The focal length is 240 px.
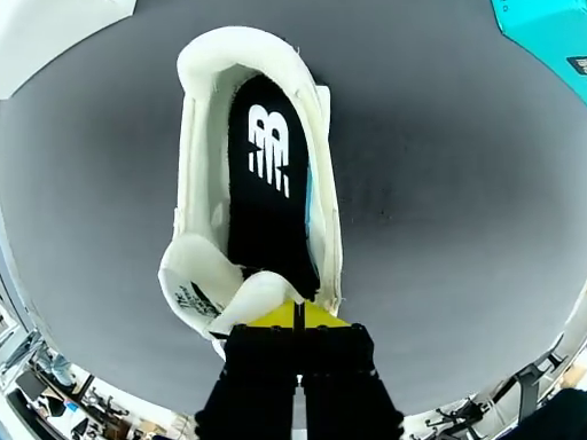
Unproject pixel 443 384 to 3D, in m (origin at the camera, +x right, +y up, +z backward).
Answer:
(0.275, -0.312, -0.306)

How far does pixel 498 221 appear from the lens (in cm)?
20.1

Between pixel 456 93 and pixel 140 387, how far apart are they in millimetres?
691

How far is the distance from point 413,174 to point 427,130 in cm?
4.3

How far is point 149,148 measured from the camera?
18.6 cm

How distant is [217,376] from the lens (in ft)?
0.936

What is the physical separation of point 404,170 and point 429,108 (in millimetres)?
62

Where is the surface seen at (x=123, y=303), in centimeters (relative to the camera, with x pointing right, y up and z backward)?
(-22.8, -11.2, -25.0)

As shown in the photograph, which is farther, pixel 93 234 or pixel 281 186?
pixel 93 234

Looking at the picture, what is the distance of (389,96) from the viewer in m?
0.169

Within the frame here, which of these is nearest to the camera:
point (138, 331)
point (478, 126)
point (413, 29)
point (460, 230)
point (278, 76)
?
point (278, 76)

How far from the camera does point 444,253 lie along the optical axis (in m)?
0.214

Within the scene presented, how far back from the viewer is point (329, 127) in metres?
0.180

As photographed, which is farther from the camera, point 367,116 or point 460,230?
point 460,230

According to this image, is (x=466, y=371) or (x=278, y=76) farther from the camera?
(x=466, y=371)

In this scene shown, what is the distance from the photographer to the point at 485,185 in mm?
189

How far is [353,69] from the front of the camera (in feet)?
0.534

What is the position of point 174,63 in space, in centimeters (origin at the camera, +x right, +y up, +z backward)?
(-10.6, 13.7, -16.1)

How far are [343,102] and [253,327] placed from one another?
0.170 metres

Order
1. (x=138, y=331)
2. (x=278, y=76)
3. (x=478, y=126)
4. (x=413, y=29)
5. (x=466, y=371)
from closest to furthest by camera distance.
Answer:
(x=278, y=76) → (x=413, y=29) → (x=478, y=126) → (x=138, y=331) → (x=466, y=371)

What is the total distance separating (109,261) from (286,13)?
1.063 feet

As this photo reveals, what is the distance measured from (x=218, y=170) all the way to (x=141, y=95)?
126mm

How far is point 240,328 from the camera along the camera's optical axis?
7.9 cm
